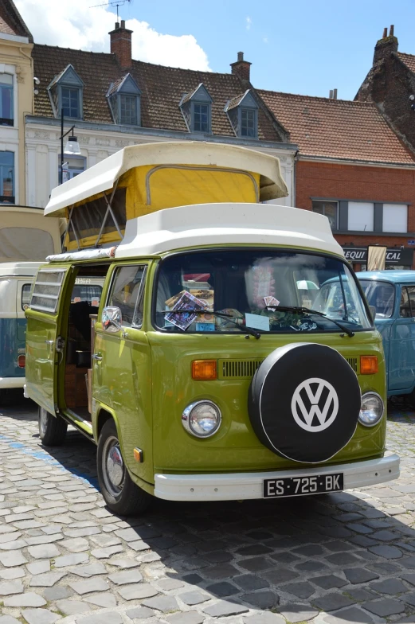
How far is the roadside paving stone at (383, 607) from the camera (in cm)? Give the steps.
Endpoints: (367, 610), (403, 603)
Physical span: about 20.8 cm
Apparent span = sqrt((403 - 367)^2 + (610 - 603)^2) = 37 px
Focal length: about 720 px
Distance from the camera = focal length * physical span / apparent span = 720 * 20.8 / 37 = 404.8 cm
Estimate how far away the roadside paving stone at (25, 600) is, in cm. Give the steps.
Endpoints: (0, 600), (45, 600)
Physical span: about 26.3 cm
Apparent span = 45 - 0 = 45 px
Distance from the camera = focal length * physical span / apparent span = 720 * 26.3 / 45 = 420.8 cm
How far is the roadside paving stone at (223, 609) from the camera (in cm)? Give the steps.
Endpoints: (203, 612), (246, 607)
Physical span: about 24.5 cm
Apparent span = sqrt((246 - 203)^2 + (612 - 607)^2) = 43 px
Distance from the camera = focal length * physical span / apparent span = 720 * 24.5 / 43 = 410.2 cm
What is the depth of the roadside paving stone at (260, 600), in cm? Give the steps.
Endpoints: (240, 598), (279, 598)
Physical span: about 22.9 cm
Apparent span = 279 - 240 = 39 px
Distance from the camera = focal length * physical span / apparent span = 720 * 22.9 / 39 = 422.8 cm
